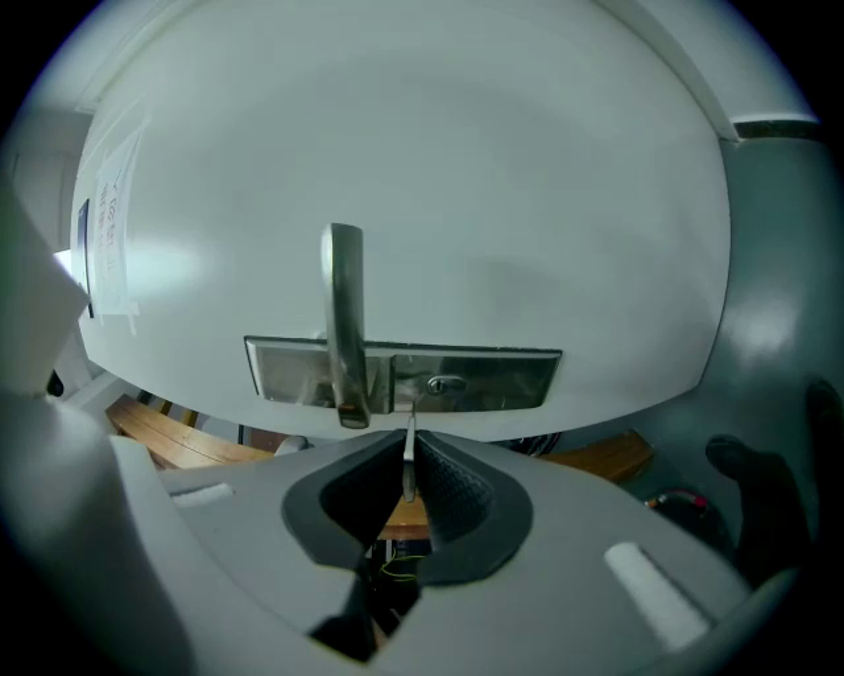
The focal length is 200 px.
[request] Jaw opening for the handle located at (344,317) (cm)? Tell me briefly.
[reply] 2.0 cm or so.
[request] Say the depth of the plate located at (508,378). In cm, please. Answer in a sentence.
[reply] It's roughly 19.7 cm from the lens.
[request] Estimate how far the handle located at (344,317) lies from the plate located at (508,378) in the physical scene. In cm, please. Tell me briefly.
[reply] 17.1 cm
